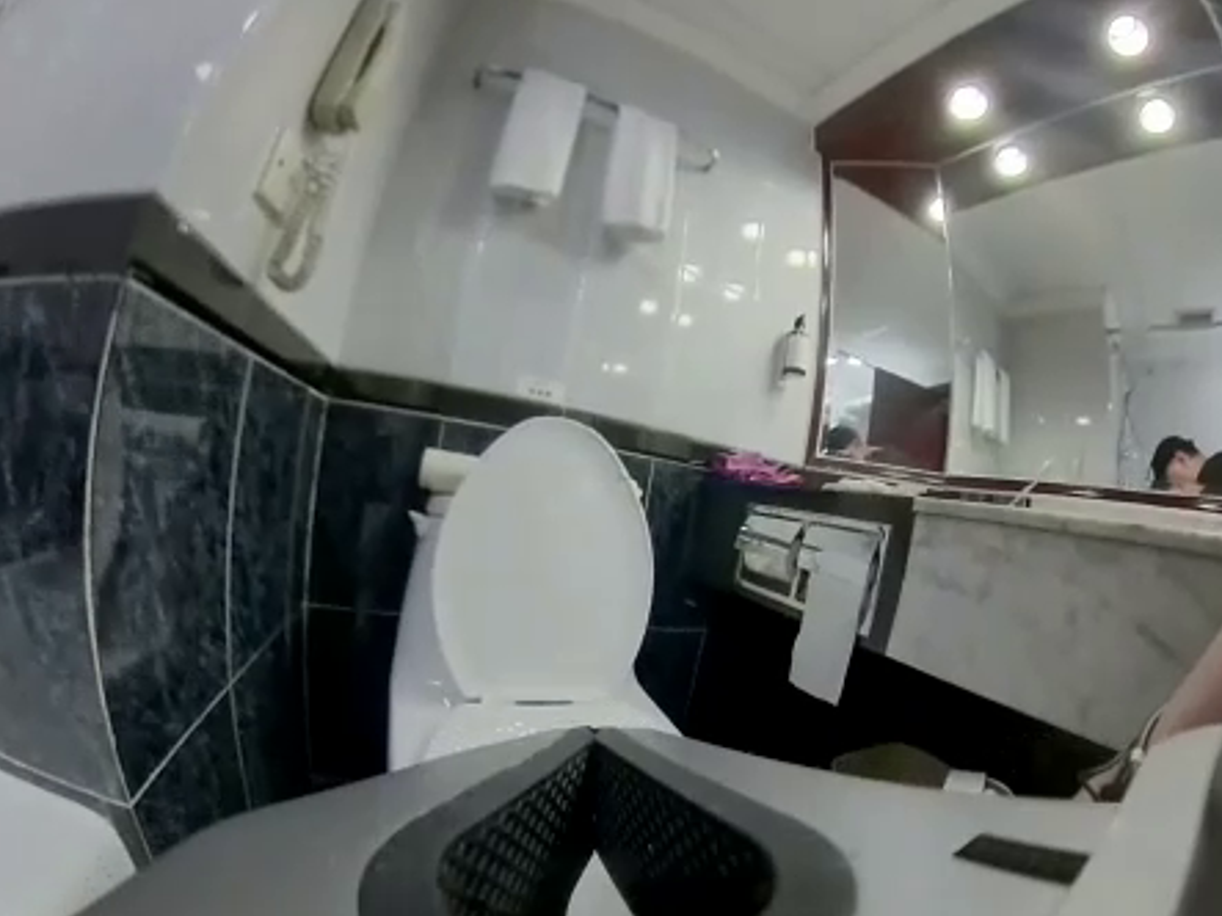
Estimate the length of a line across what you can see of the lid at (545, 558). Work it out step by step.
Actual span ~ 34.4 cm
Edges: (437, 558), (652, 558)
Apparent span = 652 - 437 = 215 px
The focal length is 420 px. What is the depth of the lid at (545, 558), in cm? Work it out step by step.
Depth = focal length * actual span / apparent span = 420 * 34.4 / 215 = 67.2 cm
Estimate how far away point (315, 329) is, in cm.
55.7
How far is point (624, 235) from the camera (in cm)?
78.2
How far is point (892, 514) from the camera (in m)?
0.518
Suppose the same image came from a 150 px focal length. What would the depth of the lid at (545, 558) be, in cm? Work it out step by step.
Depth = focal length * actual span / apparent span = 150 * 34.4 / 215 = 24.0 cm
